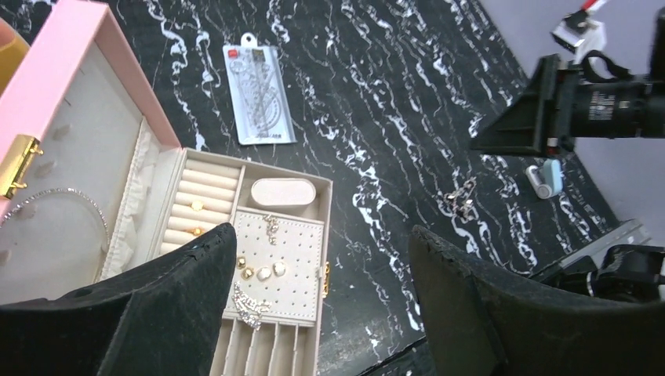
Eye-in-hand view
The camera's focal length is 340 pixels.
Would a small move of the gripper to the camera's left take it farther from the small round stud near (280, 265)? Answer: no
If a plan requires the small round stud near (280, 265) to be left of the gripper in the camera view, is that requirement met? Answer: yes
